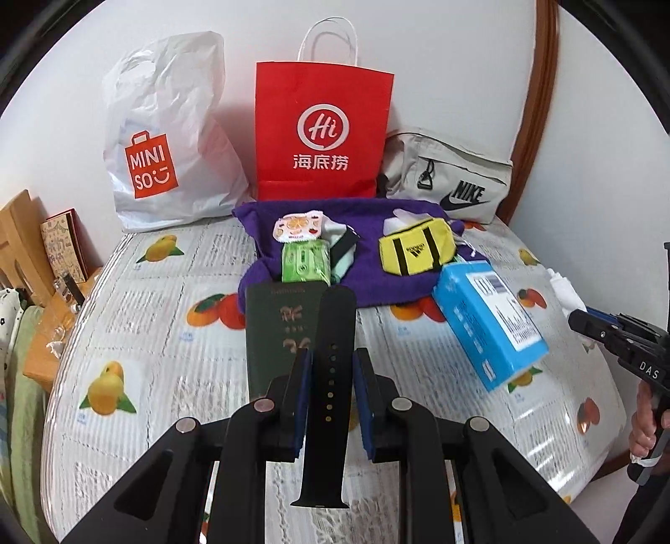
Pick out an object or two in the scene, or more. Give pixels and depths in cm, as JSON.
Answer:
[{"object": "purple cloth", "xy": [373, 252], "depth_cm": 38.1}, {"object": "black watch strap", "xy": [331, 368], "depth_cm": 12.0}, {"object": "fruit-print pouch", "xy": [297, 226], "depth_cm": 32.9}, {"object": "Miniso bag", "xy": [168, 138], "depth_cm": 25.4}, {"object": "yellow pouch", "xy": [417, 249], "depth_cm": 34.1}, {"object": "green pack", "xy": [302, 262], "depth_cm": 29.4}]

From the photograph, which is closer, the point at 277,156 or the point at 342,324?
the point at 342,324

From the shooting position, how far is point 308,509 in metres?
0.15

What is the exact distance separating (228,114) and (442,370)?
0.57 meters

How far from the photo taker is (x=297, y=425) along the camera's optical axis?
0.07 metres

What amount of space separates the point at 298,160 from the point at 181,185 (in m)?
0.20

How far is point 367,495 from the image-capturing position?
160mm

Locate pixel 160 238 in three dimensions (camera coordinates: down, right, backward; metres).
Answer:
(-0.088, -0.285, -0.355)

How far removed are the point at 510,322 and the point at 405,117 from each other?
1.617 feet

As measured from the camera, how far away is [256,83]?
29.3 cm

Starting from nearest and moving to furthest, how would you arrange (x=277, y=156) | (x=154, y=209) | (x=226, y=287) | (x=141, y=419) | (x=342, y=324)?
(x=342, y=324)
(x=141, y=419)
(x=226, y=287)
(x=154, y=209)
(x=277, y=156)

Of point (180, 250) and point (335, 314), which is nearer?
point (335, 314)

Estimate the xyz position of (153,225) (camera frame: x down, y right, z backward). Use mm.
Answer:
(-114, -309, -362)

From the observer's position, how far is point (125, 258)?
12.55 inches

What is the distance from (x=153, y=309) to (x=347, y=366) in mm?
269

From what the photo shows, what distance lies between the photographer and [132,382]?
194 millimetres

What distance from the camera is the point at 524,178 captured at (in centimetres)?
56.6

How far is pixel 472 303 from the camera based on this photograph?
9.98 inches
